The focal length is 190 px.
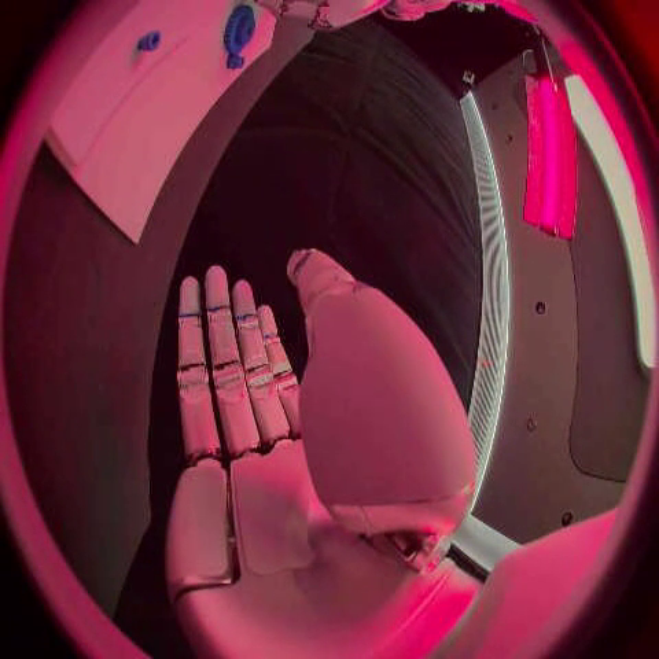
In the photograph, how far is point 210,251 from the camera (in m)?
0.26

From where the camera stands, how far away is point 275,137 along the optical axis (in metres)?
0.28

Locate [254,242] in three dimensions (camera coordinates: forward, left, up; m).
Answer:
(0.270, 0.110, 0.110)

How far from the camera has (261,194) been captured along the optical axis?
0.893 ft

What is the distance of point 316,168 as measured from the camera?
292 millimetres

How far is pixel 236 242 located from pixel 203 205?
9.2cm

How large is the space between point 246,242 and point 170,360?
0.659ft

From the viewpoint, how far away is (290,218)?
0.28 meters

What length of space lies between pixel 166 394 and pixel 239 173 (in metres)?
0.33

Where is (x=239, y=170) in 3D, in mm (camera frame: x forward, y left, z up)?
(265, 151, 227)

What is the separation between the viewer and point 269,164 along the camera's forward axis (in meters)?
0.28

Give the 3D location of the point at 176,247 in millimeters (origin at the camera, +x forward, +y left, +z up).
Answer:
(239, 246, 109)

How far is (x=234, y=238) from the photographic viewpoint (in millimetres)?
263

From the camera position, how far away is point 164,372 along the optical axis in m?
0.24

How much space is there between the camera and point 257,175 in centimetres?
27.1
